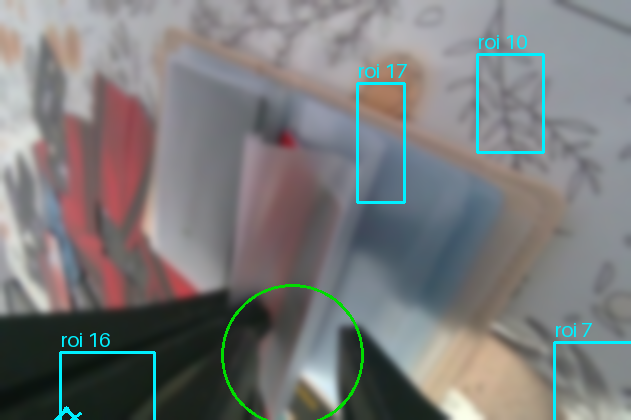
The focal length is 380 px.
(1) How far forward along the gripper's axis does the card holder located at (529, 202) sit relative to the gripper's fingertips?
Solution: 0.010 m.
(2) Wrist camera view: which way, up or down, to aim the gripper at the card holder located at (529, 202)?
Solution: Up.
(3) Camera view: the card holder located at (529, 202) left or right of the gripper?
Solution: Right.
